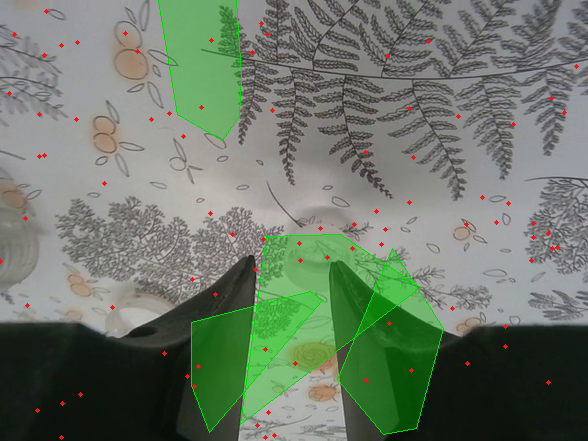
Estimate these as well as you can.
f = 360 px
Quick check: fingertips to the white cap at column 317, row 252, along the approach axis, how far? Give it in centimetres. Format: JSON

{"value_cm": 2}

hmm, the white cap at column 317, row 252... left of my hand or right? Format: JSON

{"value": "right"}

